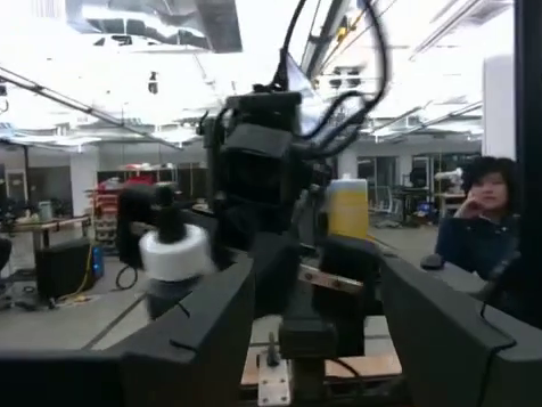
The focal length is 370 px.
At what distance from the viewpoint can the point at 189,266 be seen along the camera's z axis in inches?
6.36

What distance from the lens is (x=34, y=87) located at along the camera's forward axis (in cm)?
452.6

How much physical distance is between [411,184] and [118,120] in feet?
13.107

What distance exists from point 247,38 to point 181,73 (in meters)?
1.442

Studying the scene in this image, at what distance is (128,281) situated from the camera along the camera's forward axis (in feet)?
14.735

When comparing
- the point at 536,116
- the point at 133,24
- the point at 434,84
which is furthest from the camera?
the point at 434,84

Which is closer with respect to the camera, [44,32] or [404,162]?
[44,32]

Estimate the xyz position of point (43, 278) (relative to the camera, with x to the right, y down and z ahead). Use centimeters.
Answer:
(-225.3, 74.9, 373.0)

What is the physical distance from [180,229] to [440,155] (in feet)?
17.336

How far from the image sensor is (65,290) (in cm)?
386.5

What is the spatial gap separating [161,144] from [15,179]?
5.997 feet

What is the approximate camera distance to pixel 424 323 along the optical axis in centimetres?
7.9

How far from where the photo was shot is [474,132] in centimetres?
489.7

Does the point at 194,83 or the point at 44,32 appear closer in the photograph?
the point at 44,32

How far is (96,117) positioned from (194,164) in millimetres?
1394

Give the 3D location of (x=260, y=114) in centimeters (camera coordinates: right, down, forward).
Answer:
(-0.8, -7.2, 30.1)

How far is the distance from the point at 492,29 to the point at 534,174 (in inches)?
166.63

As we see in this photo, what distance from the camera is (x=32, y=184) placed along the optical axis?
15.823ft

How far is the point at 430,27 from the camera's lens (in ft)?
12.123

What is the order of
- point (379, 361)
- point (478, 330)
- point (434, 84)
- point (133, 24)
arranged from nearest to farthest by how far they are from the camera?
point (478, 330) < point (379, 361) < point (133, 24) < point (434, 84)

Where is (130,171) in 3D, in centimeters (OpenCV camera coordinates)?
(-189.7, -43.0, 507.9)

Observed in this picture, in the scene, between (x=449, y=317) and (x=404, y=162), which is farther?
(x=404, y=162)

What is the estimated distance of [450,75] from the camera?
448.2 centimetres
